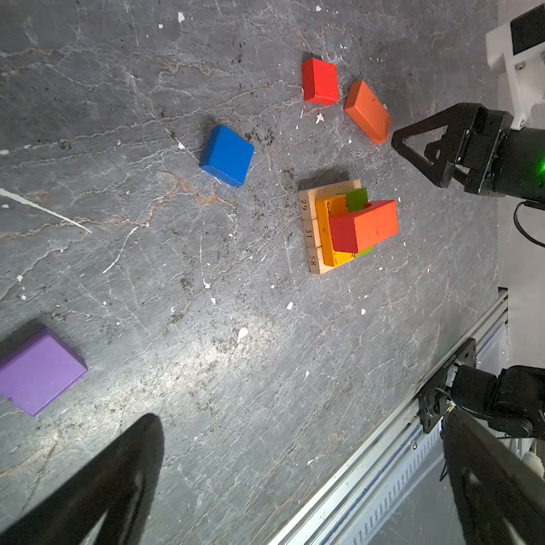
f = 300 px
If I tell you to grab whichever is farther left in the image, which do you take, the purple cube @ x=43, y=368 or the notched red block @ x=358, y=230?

the purple cube

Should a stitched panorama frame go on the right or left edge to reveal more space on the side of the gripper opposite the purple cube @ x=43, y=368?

right

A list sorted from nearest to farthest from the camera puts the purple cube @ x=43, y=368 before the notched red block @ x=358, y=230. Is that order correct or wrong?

correct

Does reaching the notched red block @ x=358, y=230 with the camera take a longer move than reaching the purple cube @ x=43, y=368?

yes

